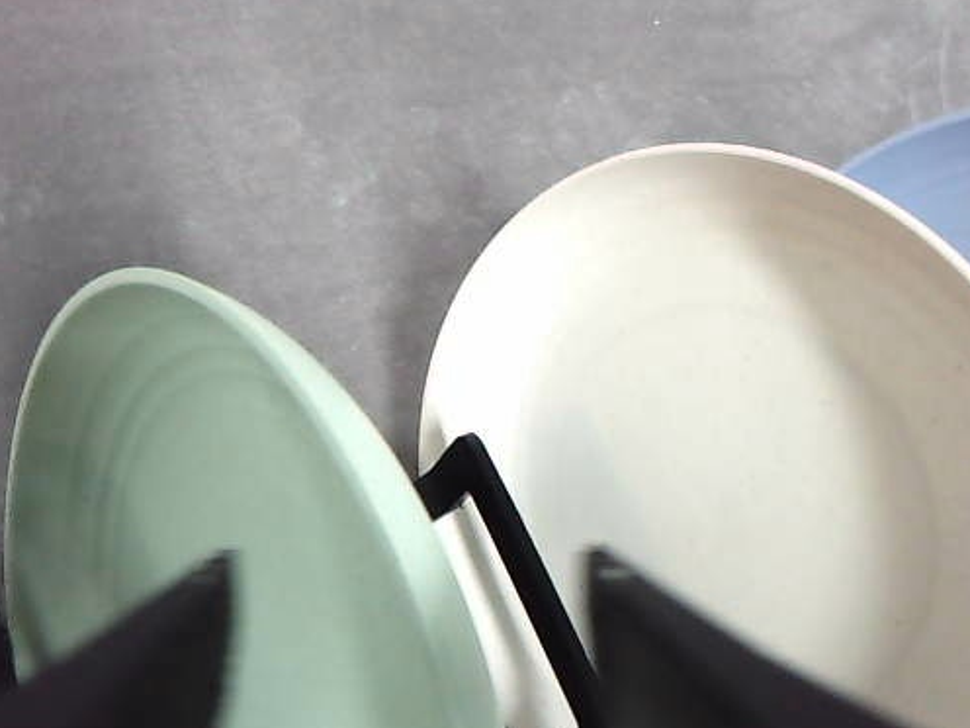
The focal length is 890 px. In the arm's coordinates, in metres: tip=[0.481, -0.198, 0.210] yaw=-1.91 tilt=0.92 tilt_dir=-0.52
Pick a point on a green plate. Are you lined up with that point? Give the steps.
Green plate: pixel (261, 595)
Spot straight below the gripper: (390, 607)
Offset right in the image ≈ -0.018 m
Offset up in the image ≈ 0.019 m
Image right, in the arm's axes = (cos(yaw), sin(yaw)) = (cos(-1.91), sin(-1.91)) = (-0.333, -0.943)
Image up, in the arm's axes = (-sin(yaw), cos(yaw)) = (0.943, -0.333)
Move = offset right × image right + offset up × image up = -0.018 × (-0.333, -0.943) + 0.019 × (0.943, -0.333) = (0.024, 0.011) m
Target = tip + move = (0.481, -0.198) + (0.024, 0.011) = (0.505, -0.187) m
Length of the move = √(0.024² + 0.011²) = 0.026 m
Lined up (within 0.02 m)? 0.026 ≥ 0.02, so no
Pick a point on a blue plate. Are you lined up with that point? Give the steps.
Blue plate: pixel (963, 171)
Spot straight below the gripper: (390, 607)
Offset right in the image ≈ 0.218 m
Offset up in the image ≈ 0.189 m
Image right, in the arm's axes = (cos(yaw), sin(yaw)) = (cos(-1.91), sin(-1.91)) = (-0.333, -0.943)
Image up, in the arm's axes = (-sin(yaw), cos(yaw)) = (0.943, -0.333)
Move = offset right × image right + offset up × image up = 0.218 × (-0.333, -0.943) + 0.189 × (0.943, -0.333) = (0.106, -0.269) m
Target = tip + move = (0.481, -0.198) + (0.106, -0.269) = (0.587, -0.467) m
Length of the move = √(0.106² + (-0.269)²) = 0.289 m
Lined up (within 0.02 m)? 0.289 ≥ 0.02, so no
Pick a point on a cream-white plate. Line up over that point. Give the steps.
Cream-white plate: pixel (728, 496)
Spot straight below the gripper: (390, 607)
Offset right in the image ≈ 0.109 m
Offset up in the image ≈ 0.060 m
Image right, in the arm's axes = (cos(yaw), sin(yaw)) = (cos(-1.91), sin(-1.91)) = (-0.333, -0.943)
Image up, in the arm's axes = (-sin(yaw), cos(yaw)) = (0.943, -0.333)
Move = offset right × image right + offset up × image up = 0.109 × (-0.333, -0.943) + 0.060 × (0.943, -0.333) = (0.020, -0.123) m
Target = tip + move = (0.481, -0.198) + (0.020, -0.123) = (0.501, -0.321) m
Length of the move = √(0.020² + (-0.123)²) = 0.125 m
Already lined up (within 0.02 m)? 0.125 ≥ 0.02, so no
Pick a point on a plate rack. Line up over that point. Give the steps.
Plate rack: pixel (538, 590)
Spot straight below the gripper: (390, 607)
Offset right in the image ≈ 0.067 m
Offset up in the image ≈ 0.044 m
Image right, in the arm's axes = (cos(yaw), sin(yaw)) = (cos(-1.91), sin(-1.91)) = (-0.333, -0.943)
Image up, in the arm's axes = (-sin(yaw), cos(yaw)) = (0.943, -0.333)
Move = offset right × image right + offset up × image up = 0.067 × (-0.333, -0.943) + 0.044 × (0.943, -0.333) = (0.019, -0.078) m
Target = tip + move = (0.481, -0.198) + (0.019, -0.078) = (0.500, -0.276) m
Length of the move = √(0.019² + (-0.078)²) = 0.080 m
Already lined up (within 0.02 m)? 0.080 ≥ 0.02, so no
